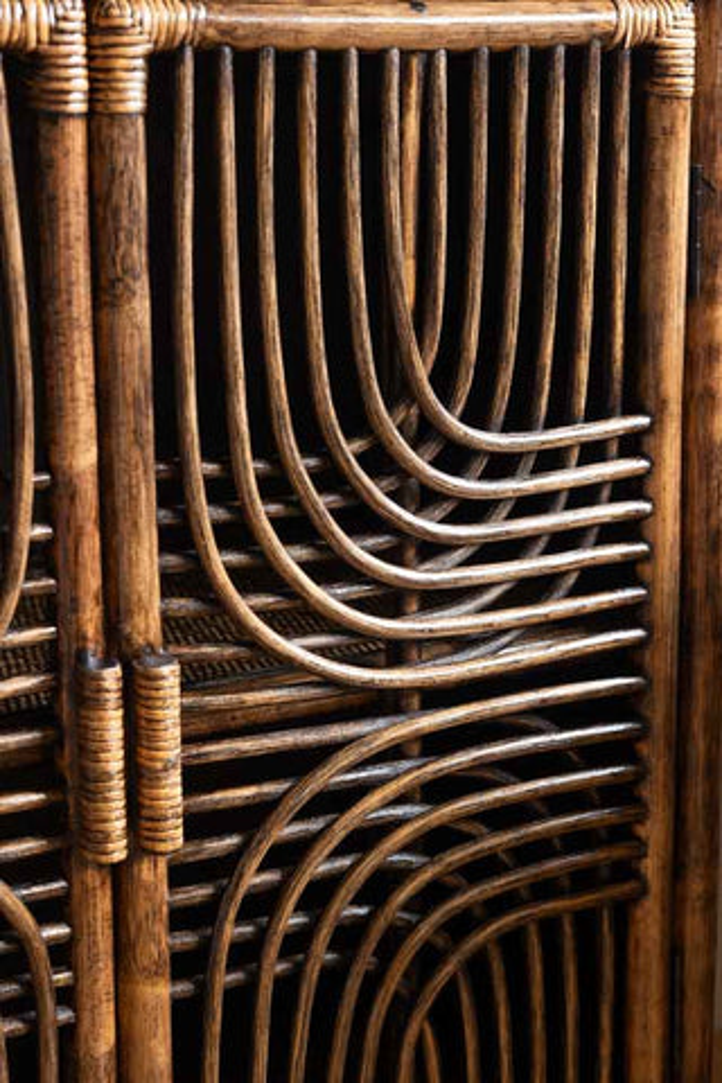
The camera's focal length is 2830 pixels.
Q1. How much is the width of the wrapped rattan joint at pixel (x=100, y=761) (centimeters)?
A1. 2.4

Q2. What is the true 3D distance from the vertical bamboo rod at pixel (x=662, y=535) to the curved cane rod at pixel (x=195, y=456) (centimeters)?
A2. 33.4

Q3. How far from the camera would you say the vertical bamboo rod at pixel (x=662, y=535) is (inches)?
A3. 70.2

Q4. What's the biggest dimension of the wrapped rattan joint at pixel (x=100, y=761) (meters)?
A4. 0.116

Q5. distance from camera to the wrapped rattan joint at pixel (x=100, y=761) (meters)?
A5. 1.614

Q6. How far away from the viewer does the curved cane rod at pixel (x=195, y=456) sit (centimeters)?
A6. 161.4

